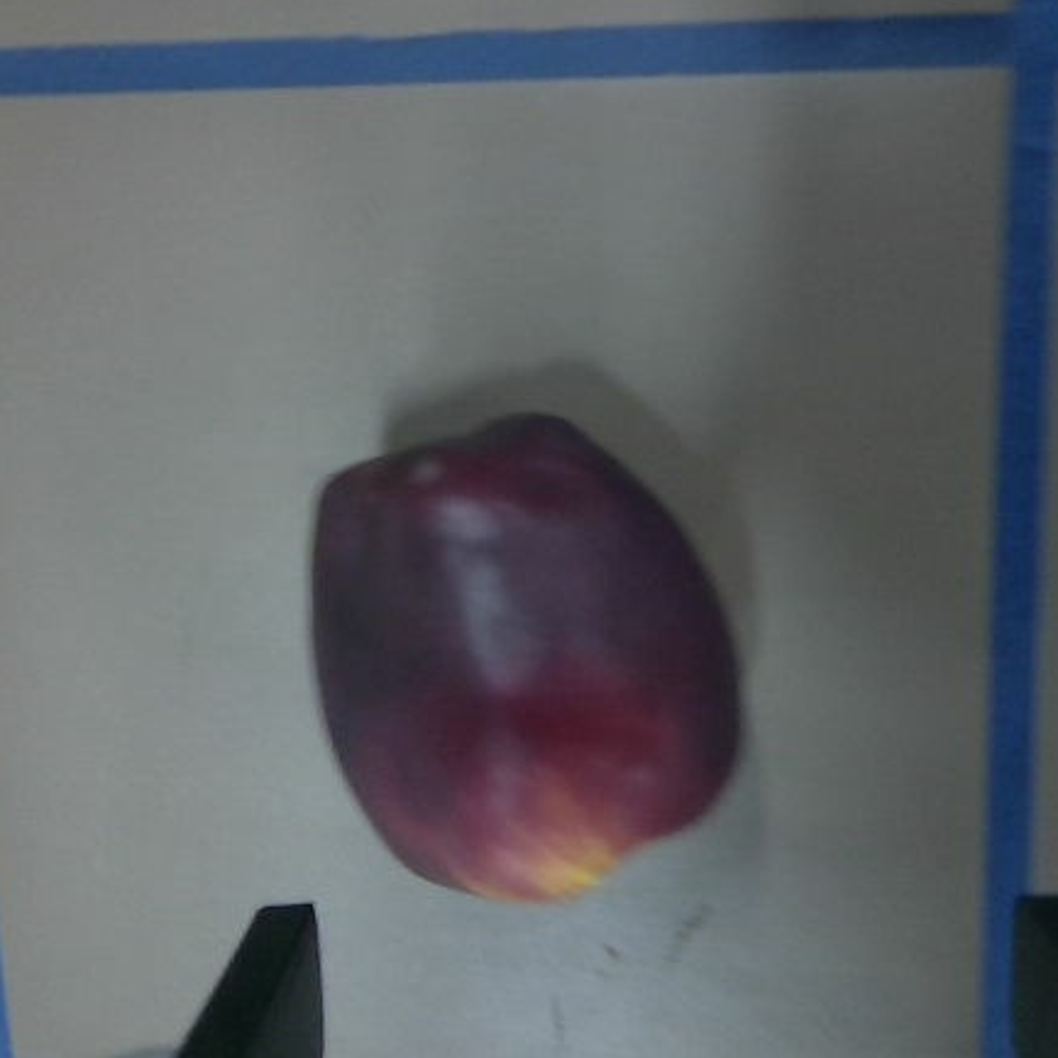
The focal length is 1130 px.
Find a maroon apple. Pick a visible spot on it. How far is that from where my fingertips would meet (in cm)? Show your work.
Where the fingertips would meet: at (659, 923), depth ≈ 16.0 cm
Maroon apple: at (524, 660), depth ≈ 20.3 cm
Forward = object depth − fingertip depth = 20.3 − 16.0 = 4.3 cm
Right of the fingertips ≈ -2.1 cm
Down from the fingertips ≈ -3.2 cm
Straight-line distance = √(forward² + right² + down²) = √(4.3² + (-2.1)² + (-3.2)²) = 5.8 cm
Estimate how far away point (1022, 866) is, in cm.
24.0
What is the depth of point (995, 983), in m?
0.24
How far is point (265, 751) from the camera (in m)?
0.25
